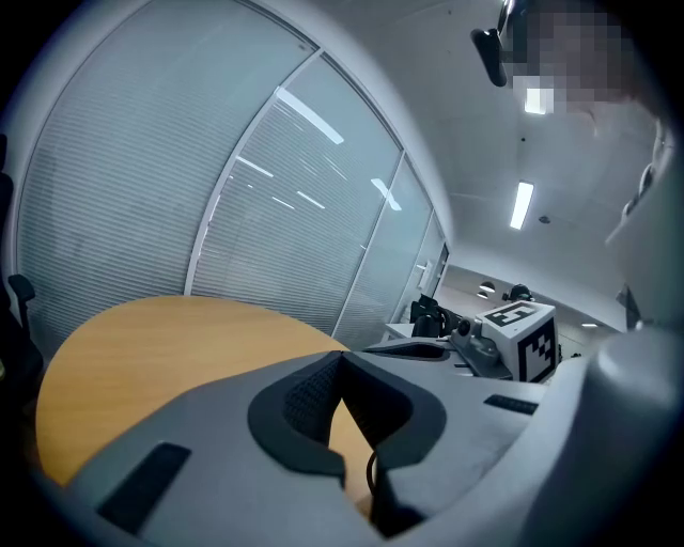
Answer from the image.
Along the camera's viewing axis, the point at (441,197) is 2180 millimetres out.
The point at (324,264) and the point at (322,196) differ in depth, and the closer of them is the point at (322,196).
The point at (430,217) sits 2070 millimetres from the camera.
